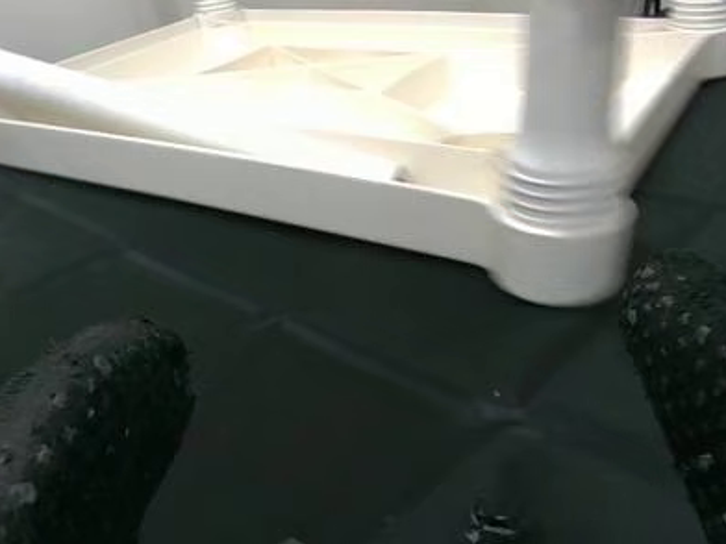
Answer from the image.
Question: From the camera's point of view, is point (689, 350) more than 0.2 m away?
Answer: No

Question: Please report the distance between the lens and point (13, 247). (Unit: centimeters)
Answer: Roughly 44.1 cm

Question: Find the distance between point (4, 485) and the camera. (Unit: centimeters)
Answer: Roughly 6.1 cm

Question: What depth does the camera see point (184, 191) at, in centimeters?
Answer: Roughly 45.6 cm

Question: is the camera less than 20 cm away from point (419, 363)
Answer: No

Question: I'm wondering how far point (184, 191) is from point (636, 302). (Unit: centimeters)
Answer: Roughly 39.3 cm

